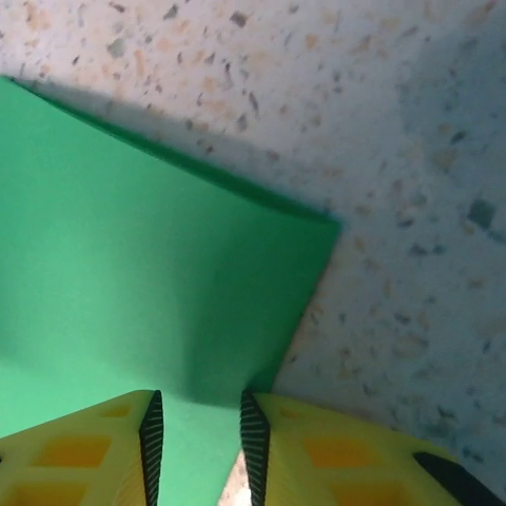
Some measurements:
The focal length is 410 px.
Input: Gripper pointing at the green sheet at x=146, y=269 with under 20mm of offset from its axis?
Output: Nope
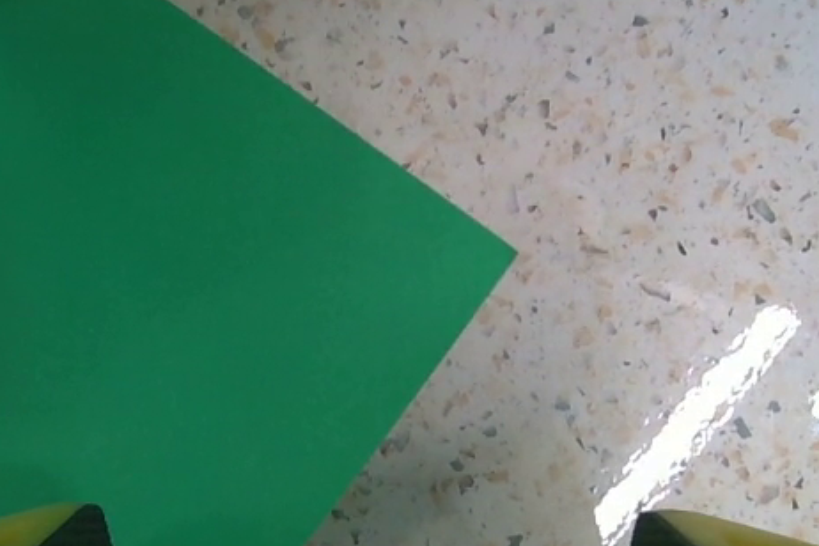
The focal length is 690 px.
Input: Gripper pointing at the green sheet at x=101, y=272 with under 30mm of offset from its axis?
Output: Nope
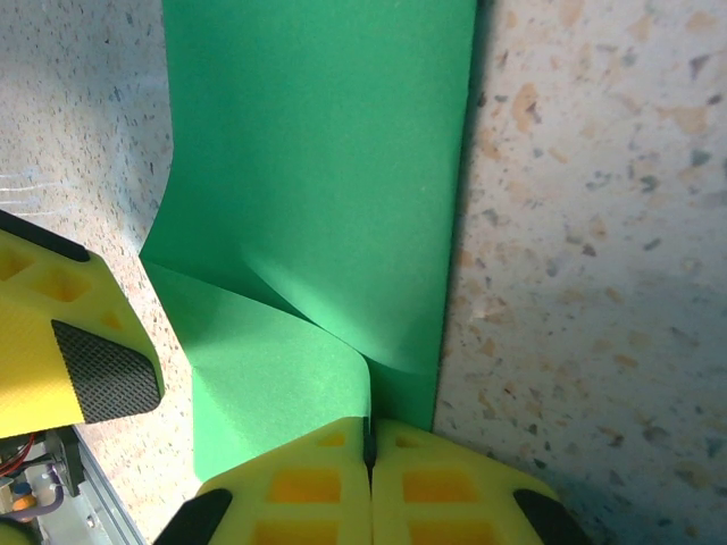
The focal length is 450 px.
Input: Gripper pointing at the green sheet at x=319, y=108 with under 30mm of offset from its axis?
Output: Nope
